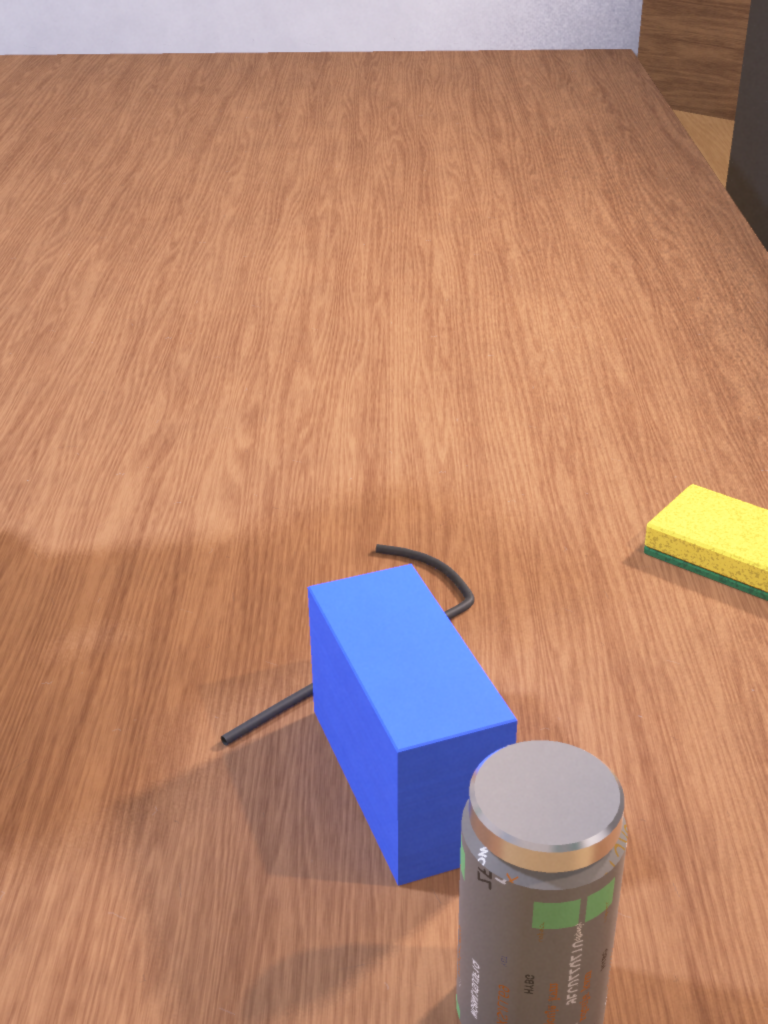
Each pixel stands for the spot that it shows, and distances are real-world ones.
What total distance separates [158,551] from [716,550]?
38.9cm

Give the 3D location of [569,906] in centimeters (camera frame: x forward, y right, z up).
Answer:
(50.2, 7.3, -15.5)

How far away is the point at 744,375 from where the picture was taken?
113.7 centimetres

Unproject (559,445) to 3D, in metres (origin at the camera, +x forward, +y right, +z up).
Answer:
(1.034, 0.142, 0.054)

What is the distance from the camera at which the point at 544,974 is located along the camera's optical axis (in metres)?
0.52

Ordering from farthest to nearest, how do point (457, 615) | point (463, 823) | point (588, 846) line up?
1. point (457, 615)
2. point (463, 823)
3. point (588, 846)

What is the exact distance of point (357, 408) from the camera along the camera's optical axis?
3.582ft

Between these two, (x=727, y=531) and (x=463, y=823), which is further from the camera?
(x=727, y=531)

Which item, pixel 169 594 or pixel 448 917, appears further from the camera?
pixel 169 594

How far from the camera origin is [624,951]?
2.026 ft

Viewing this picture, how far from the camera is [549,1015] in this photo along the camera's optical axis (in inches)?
21.18

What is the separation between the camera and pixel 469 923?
1.755 ft

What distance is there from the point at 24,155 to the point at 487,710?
133.9 centimetres

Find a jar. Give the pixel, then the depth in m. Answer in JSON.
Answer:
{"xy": [539, 886], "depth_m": 0.497}

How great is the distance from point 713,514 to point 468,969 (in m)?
0.44

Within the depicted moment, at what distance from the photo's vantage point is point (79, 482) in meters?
0.99

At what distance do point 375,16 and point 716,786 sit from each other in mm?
1770

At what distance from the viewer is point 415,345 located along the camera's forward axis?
1196mm
